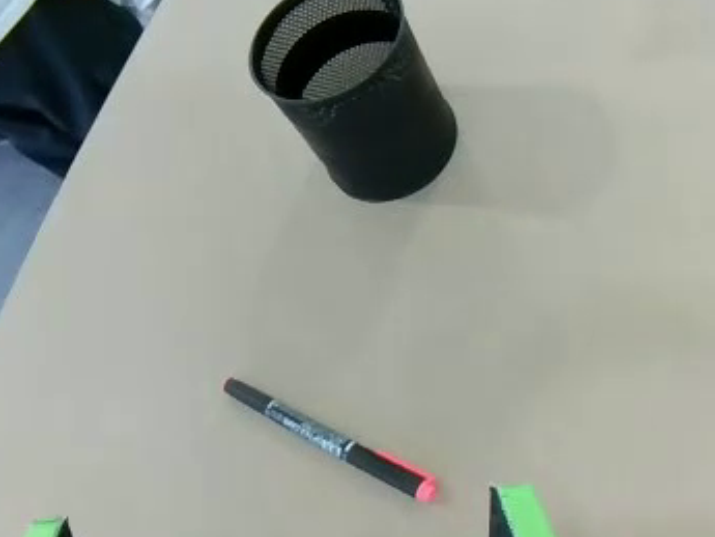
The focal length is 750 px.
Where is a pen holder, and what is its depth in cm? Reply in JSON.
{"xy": [336, 54], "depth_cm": 41.5}
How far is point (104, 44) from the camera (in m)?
0.93
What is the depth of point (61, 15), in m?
0.86
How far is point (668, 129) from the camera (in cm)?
35.9
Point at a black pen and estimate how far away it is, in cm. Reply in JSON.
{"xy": [382, 465], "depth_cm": 36.2}
